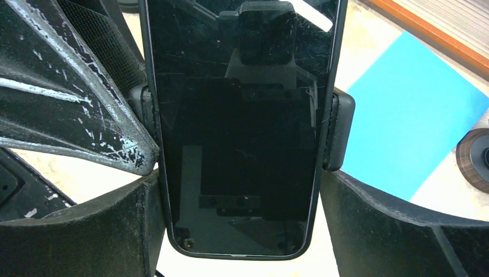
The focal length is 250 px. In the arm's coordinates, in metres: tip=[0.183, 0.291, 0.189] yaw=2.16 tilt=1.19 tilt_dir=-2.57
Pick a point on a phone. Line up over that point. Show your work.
Phone: at (241, 55)
Spot straight below the gripper: (246, 168)
Error right in the picture ≈ -0.003 m
Error up in the picture ≈ 0.030 m
Picture right, in the arm's axes = (cos(yaw), sin(yaw)) = (cos(2.16), sin(2.16)) = (-0.556, 0.831)
Picture up, in the arm's axes = (-sin(yaw), cos(yaw)) = (-0.831, -0.556)
Move = error right · picture right + error up · picture up = -0.003 · (-0.556, 0.831) + 0.030 · (-0.831, -0.556) = (-0.023, -0.019) m
Target = tip + move = (0.183, 0.291) + (-0.023, -0.019) = (0.160, 0.272) m
Distance to move = √((-0.023)² + (-0.019)²) = 0.030 m
Lined up before moving (within 0.02 m)? 0.030 ≥ 0.02, so no
